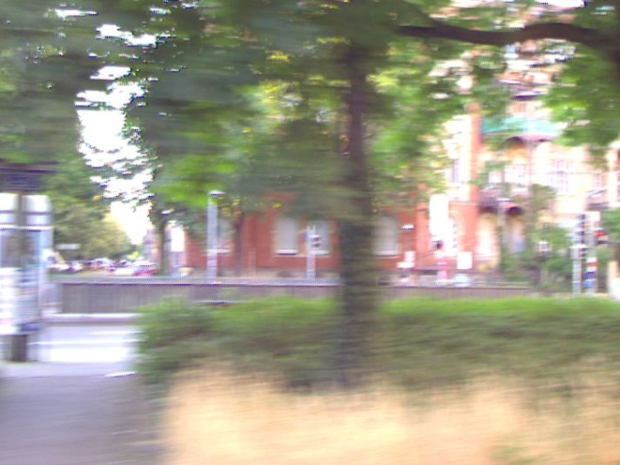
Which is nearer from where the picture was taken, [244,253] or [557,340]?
[557,340]

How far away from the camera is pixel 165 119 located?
5.92m

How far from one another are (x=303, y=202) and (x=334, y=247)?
1798 mm

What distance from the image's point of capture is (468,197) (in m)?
57.3

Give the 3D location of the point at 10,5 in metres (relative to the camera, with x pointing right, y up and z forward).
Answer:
(-1.78, 1.30, 5.33)

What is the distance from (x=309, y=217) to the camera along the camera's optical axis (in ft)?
20.0

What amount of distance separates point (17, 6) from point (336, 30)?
267 centimetres

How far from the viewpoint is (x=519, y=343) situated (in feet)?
33.8

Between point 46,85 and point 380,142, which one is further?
point 380,142

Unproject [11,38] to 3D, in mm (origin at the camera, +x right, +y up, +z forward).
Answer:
(-1770, 1106, 5316)

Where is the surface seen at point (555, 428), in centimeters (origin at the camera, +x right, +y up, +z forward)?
(185, -145, 732)

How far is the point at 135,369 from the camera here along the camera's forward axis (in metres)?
9.55

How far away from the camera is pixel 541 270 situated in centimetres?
5790

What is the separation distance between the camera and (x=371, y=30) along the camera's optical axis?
7.29m

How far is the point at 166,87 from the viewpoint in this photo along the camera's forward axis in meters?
5.92

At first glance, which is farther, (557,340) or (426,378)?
(557,340)

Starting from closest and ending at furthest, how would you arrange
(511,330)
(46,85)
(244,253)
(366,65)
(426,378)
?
(46,85)
(366,65)
(426,378)
(511,330)
(244,253)

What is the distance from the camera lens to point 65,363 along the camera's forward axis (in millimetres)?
11204

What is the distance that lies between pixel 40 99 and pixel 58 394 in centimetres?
439

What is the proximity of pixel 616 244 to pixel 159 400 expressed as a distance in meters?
54.8

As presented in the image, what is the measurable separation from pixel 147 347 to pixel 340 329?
3.13 metres

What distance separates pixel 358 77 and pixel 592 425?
315 centimetres

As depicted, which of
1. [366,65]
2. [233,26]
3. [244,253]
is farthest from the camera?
[244,253]
